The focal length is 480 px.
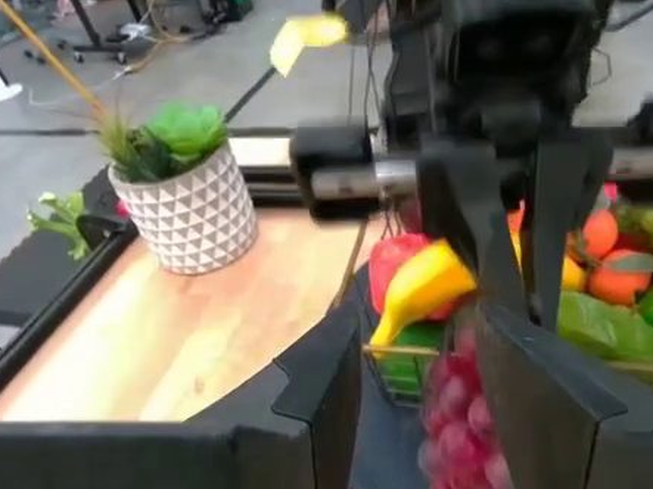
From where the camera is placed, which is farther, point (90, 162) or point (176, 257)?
point (90, 162)

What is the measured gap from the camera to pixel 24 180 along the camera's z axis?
2.82 meters

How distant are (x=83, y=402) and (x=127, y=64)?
13.964ft

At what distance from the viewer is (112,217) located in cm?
63.4

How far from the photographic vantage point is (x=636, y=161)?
0.612 feet

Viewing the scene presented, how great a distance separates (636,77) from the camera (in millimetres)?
2490

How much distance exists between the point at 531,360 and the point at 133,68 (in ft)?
14.68

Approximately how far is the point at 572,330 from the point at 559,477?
0.21 metres

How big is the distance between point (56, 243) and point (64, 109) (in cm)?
178.1

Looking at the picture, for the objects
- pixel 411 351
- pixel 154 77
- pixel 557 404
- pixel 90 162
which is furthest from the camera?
pixel 154 77

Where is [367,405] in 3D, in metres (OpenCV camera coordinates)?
(0.035, 0.133, 0.392)

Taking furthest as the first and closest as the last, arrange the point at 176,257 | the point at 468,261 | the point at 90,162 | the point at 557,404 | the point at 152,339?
the point at 90,162 > the point at 176,257 > the point at 152,339 > the point at 468,261 > the point at 557,404

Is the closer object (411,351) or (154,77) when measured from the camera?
(411,351)

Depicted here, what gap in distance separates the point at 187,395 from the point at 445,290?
0.894 feet

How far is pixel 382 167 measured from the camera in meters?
0.21

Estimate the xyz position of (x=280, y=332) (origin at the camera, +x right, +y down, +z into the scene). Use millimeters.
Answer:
(-44, 86, 477)

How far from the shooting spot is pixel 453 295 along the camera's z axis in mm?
290

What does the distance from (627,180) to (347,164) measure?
0.421 ft

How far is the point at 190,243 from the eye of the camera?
0.54 m

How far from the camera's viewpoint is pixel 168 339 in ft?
1.64

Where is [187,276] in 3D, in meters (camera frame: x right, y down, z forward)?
(-0.158, 0.037, 0.568)

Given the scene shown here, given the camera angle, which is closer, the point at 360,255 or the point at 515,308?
the point at 515,308

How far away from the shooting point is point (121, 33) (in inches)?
173.74
